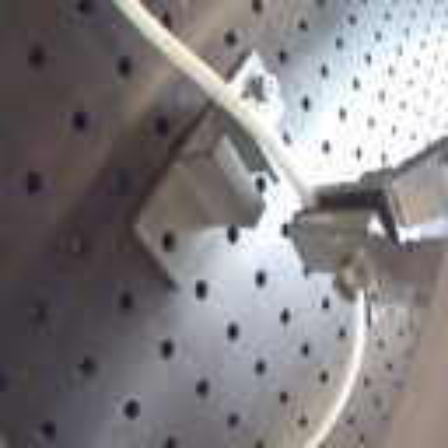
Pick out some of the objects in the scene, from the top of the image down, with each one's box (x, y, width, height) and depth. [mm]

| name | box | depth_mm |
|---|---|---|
| gray metal bracket | [133, 52, 151, 235] | 144 |
| metal bolt | [259, 74, 21, 28] | 171 |

